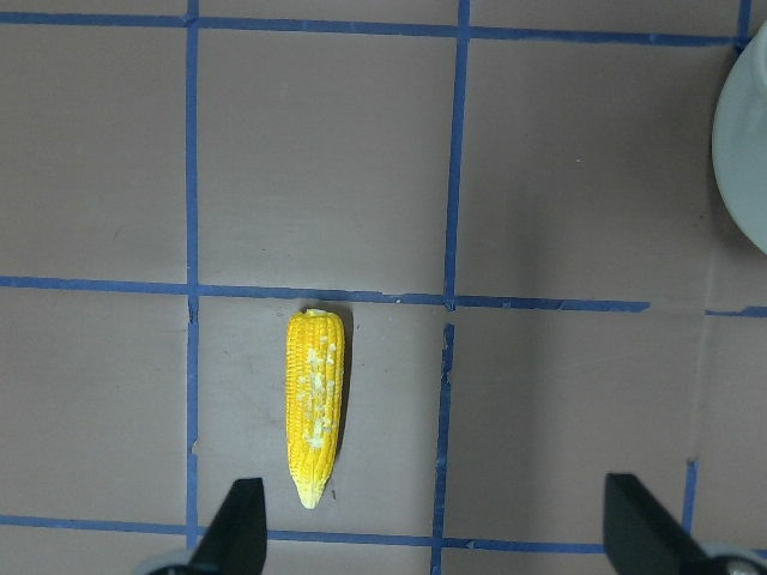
the corn how wide Answer: 1.9 inches.
From end to end, how long is the corn? Answer: 7.3 inches.
Where along the depth axis is the corn, counting from the camera? Answer: 18.9 inches.
